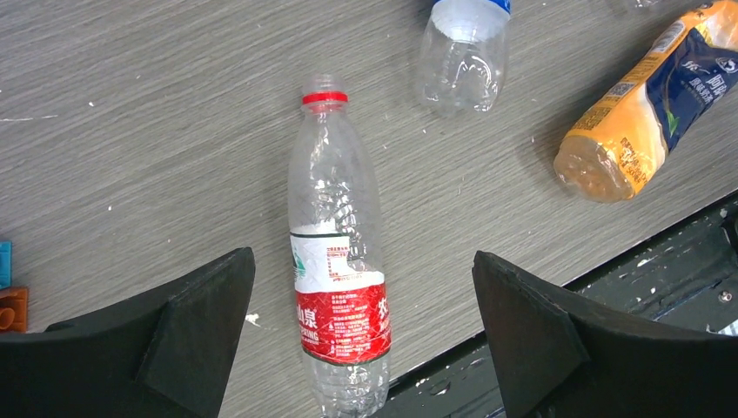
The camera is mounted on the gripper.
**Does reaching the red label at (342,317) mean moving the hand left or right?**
Left.

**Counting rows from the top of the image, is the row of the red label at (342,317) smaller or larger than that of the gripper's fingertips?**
Larger.

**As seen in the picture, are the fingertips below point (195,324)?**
No.

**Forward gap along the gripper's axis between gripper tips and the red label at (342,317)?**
About 17 mm.

